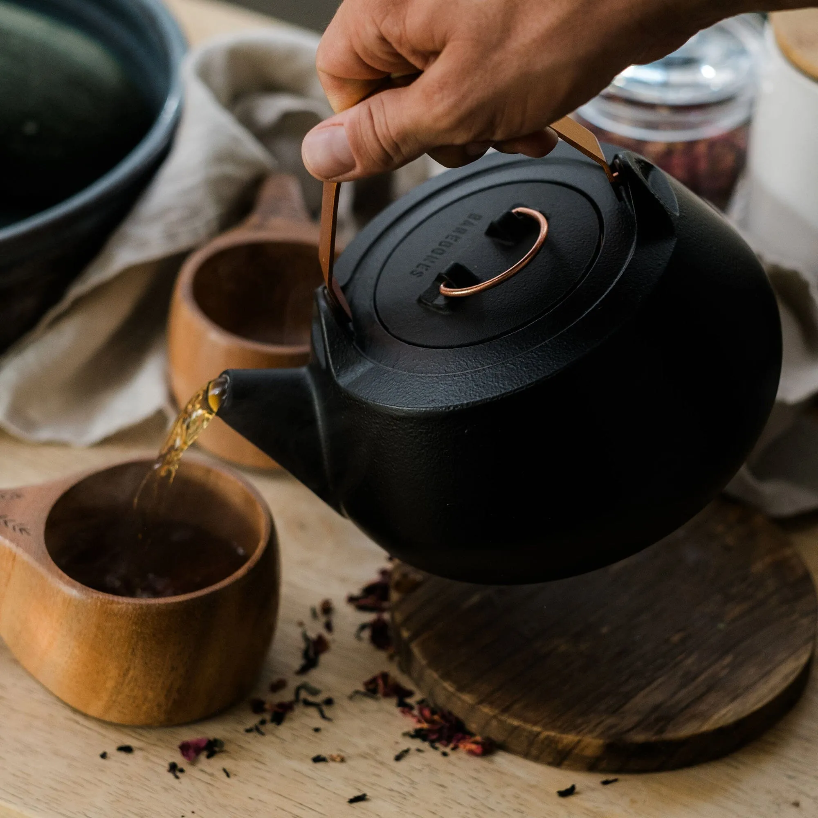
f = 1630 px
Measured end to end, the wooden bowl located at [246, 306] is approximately 13.6 centimeters.
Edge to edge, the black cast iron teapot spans 18.6 centimeters.
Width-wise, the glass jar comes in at 8.1 centimeters.
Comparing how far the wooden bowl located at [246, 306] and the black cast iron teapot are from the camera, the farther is the wooden bowl.
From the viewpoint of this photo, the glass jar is 78.0 centimeters away.
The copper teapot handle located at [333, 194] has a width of 10.5 centimeters.
